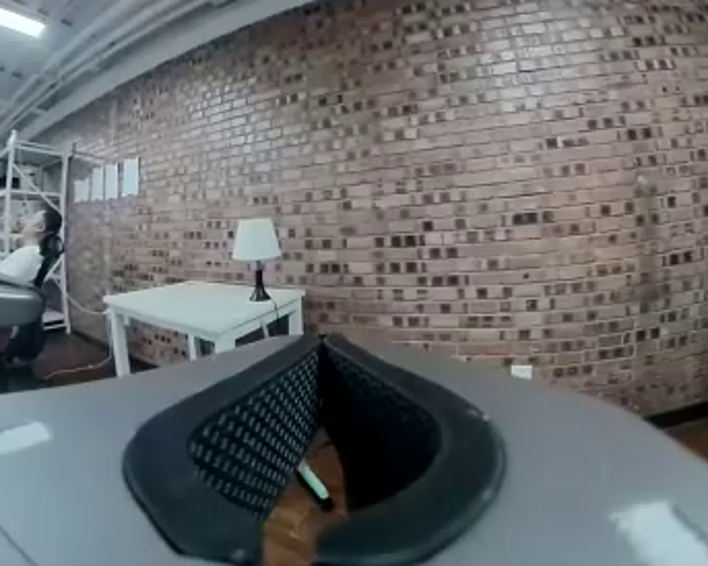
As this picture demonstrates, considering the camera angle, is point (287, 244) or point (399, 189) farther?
point (287, 244)

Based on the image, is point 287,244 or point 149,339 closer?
point 287,244

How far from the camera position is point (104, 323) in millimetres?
2280

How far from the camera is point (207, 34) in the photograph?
147.8 centimetres

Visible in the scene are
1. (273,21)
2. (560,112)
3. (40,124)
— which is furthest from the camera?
(40,124)

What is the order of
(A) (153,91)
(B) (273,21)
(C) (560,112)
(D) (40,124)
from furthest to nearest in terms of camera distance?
(D) (40,124)
(A) (153,91)
(B) (273,21)
(C) (560,112)

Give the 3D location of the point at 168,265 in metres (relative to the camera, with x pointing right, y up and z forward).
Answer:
(-1.227, 0.059, 1.890)

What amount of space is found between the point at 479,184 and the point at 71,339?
11.620 feet

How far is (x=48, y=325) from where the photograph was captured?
2364 millimetres

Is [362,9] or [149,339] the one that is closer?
[362,9]

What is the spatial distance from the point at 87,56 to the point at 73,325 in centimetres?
256.6

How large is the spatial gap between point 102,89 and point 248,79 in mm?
1852

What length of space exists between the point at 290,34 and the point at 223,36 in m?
0.549

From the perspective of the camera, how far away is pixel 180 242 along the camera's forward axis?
5.980 feet

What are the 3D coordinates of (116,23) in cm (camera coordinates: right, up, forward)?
(-189.3, 190.1, 144.3)

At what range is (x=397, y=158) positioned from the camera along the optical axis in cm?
131.7

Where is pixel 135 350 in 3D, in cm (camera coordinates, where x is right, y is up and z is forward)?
(-164.2, -61.4, 215.2)

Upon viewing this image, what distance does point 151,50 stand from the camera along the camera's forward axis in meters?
1.658

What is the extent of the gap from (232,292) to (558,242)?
151.4cm

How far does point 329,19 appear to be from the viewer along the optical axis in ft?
4.116

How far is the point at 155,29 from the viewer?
5.173 ft

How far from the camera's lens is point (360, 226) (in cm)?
143.5

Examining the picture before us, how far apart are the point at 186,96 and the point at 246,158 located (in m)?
0.745
